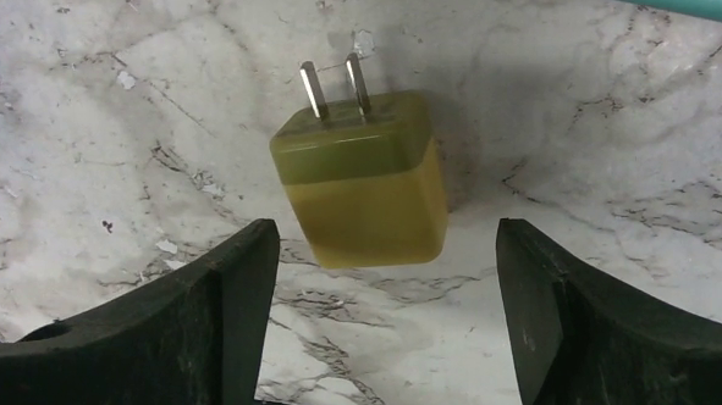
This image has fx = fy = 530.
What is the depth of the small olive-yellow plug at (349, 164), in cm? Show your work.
Actual size ~ 4.4 cm
Edge pixels: (279, 178), (437, 148)
Size in the image = sqrt((437 - 279)**2 + (178 - 148)**2) = 161 px
Depth = focal length * actual size / size in the image = 530 * 4.4 / 161 = 14.5 cm
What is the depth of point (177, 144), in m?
0.180
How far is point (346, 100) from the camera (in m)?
0.158
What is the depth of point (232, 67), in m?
0.162
